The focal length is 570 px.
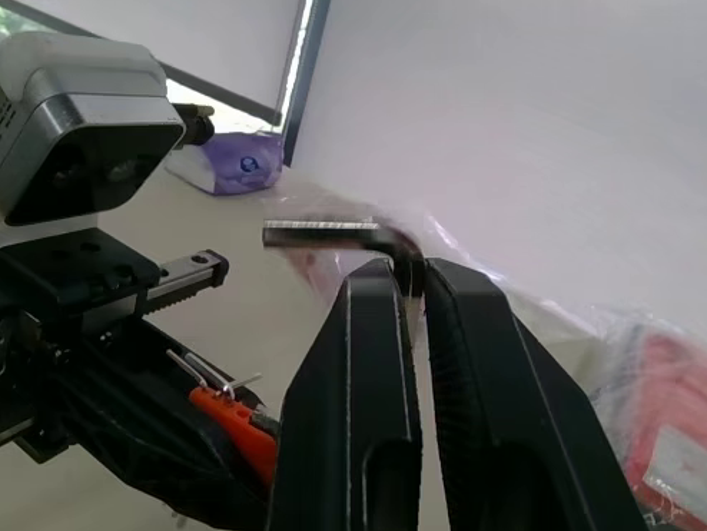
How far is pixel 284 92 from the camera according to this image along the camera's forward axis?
0.89 m

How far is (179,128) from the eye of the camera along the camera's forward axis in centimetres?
16.2

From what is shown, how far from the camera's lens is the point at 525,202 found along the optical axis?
75.3 centimetres

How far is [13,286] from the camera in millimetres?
151

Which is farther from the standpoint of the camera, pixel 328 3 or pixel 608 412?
pixel 328 3

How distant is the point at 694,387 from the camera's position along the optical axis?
0.46 meters

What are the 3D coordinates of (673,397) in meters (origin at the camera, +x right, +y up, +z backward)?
(0.236, -0.097, -0.429)

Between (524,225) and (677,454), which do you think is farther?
(524,225)

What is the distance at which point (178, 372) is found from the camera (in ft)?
0.53

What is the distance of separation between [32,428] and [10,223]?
0.194 ft

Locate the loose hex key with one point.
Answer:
(341, 234)

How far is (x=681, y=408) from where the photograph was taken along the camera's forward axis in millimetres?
415

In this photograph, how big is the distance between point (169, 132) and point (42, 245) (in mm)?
51

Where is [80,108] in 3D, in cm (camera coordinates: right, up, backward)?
(-6.6, 3.8, -13.2)

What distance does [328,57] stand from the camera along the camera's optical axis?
86.0 centimetres

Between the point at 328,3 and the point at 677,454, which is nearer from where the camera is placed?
the point at 677,454

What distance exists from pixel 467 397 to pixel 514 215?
73.1 cm

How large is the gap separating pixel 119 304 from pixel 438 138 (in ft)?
2.27
